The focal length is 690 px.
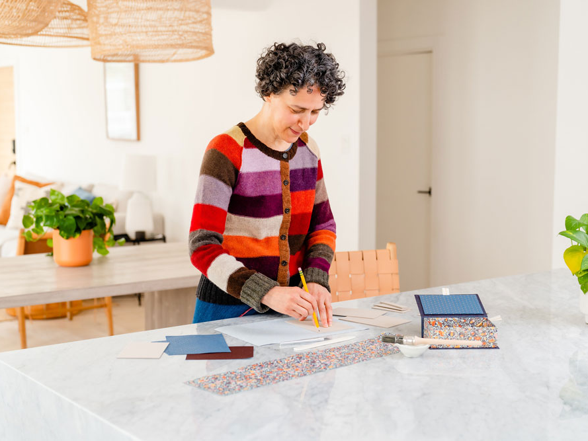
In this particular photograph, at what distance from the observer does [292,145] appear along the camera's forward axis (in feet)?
6.15

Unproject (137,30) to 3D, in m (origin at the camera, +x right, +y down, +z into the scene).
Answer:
(-0.64, -0.78, 2.81)

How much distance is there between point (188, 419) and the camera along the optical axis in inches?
42.2

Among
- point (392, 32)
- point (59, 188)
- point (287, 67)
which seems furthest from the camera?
point (59, 188)

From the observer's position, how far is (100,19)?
9.35 feet

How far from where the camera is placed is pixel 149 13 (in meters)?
2.77

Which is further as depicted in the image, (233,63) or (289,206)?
(233,63)

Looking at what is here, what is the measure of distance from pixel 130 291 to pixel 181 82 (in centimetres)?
340

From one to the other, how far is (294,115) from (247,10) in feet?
11.6

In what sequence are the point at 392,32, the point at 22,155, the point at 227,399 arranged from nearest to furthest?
the point at 227,399 < the point at 392,32 < the point at 22,155

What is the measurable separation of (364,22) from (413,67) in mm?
1020

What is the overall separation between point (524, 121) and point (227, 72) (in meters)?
2.27

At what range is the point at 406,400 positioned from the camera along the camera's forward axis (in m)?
1.16

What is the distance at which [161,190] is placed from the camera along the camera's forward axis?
6219mm

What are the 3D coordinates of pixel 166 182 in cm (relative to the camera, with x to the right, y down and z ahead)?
(-115, -34, 614)

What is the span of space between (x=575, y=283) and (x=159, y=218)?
4489 mm

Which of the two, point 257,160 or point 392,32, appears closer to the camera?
point 257,160

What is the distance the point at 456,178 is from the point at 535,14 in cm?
118

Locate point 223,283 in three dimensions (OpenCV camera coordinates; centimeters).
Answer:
(-17, 15, 166)

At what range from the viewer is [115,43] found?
2856mm

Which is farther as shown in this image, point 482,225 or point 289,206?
point 482,225

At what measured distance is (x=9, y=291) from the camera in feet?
8.38

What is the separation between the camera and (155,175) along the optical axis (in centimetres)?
585
